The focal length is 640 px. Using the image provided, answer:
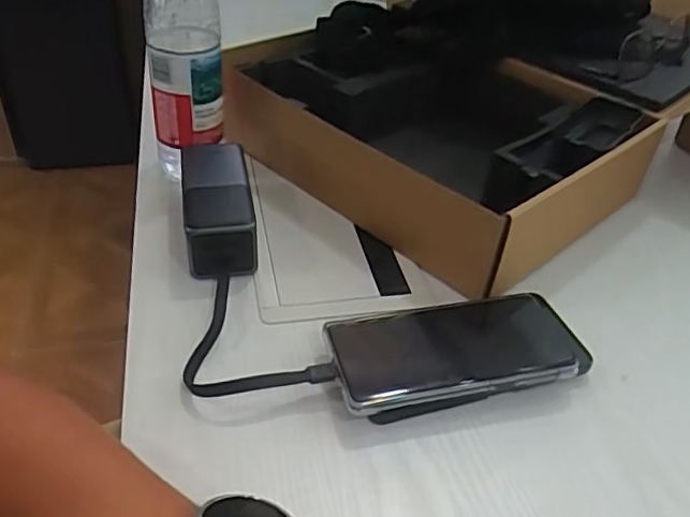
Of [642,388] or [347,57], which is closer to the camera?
[642,388]

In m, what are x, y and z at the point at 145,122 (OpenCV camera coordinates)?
(-0.170, -0.115, 0.538)

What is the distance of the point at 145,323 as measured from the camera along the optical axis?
17.15 inches

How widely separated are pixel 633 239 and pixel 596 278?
0.259ft

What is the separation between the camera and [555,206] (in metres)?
0.49

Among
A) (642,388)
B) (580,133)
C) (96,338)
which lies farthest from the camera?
(96,338)

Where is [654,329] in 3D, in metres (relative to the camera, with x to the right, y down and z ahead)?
(0.232, 0.054, 0.479)

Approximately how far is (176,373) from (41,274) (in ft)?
4.00

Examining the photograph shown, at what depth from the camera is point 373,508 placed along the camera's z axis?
0.35m

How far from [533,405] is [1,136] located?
161.7 cm

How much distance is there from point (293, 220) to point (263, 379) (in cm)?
19.1

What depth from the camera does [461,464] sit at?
37.8cm

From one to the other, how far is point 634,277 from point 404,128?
281 millimetres

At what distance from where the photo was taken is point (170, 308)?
1.472 feet

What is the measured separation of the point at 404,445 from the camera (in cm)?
38.7

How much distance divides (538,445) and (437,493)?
0.08m

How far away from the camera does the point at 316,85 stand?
23.45 inches

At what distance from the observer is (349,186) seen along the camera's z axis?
583 mm

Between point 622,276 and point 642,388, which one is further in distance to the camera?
point 622,276

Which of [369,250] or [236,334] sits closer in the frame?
[236,334]

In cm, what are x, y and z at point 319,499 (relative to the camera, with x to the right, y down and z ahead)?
(-1.4, 13.5, 35.5)

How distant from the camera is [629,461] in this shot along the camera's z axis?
15.43 inches

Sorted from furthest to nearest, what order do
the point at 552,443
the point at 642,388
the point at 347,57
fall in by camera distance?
the point at 347,57 → the point at 642,388 → the point at 552,443
